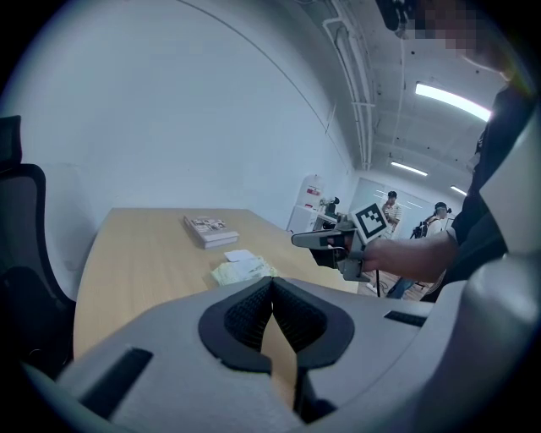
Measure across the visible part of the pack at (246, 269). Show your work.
Actual span ~ 17.2 cm
Edge pixels: (211, 276), (269, 265)
Apparent span = sqrt((269 - 211)**2 + (276 - 265)**2) = 59 px
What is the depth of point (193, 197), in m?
0.797
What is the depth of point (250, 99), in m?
0.804
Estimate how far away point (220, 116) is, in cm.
71.5
